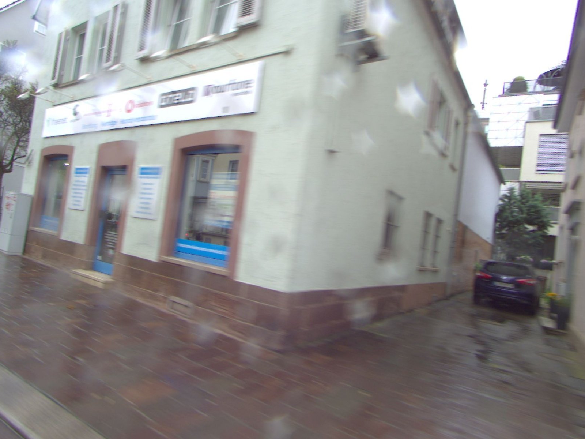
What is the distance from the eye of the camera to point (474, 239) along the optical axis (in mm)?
15487

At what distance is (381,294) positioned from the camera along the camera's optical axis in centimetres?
693

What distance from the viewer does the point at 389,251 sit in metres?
7.55

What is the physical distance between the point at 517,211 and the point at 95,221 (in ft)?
75.0

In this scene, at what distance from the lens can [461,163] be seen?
11.9 metres

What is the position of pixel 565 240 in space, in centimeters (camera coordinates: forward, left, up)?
(1147, -867, -64)

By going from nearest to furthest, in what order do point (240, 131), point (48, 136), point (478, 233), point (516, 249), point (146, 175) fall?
point (240, 131)
point (146, 175)
point (48, 136)
point (478, 233)
point (516, 249)

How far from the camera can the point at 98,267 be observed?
722 centimetres

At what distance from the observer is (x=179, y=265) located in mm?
5604

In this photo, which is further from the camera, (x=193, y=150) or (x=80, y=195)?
(x=80, y=195)

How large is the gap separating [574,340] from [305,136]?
6.76 m

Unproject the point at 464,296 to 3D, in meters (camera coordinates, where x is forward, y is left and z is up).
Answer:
(13.59, -6.52, -2.80)

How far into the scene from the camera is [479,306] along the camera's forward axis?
11.1 metres

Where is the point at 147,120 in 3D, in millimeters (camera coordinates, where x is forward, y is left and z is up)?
(6476, 2581, 1695)

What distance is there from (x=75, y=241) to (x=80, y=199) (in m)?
0.87

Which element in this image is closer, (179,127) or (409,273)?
(179,127)

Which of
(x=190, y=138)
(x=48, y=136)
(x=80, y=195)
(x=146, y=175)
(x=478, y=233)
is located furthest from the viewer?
(x=478, y=233)

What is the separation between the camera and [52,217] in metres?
9.30

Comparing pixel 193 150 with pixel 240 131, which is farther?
pixel 193 150

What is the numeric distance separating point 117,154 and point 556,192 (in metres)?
26.6

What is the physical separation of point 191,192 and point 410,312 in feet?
18.7

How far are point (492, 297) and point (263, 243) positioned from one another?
9354mm

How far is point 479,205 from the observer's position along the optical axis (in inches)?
614
